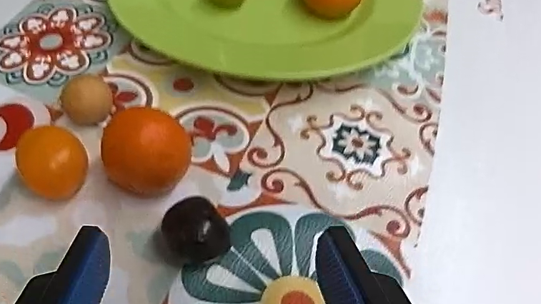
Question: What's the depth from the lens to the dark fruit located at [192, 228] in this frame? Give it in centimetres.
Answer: It's roughly 16.5 centimetres from the lens.

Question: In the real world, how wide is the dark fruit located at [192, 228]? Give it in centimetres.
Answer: It measures about 2.3 centimetres.

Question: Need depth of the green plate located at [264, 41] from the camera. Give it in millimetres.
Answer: About 261 millimetres.

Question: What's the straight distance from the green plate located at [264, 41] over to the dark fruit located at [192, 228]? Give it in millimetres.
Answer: That's roughly 135 millimetres.

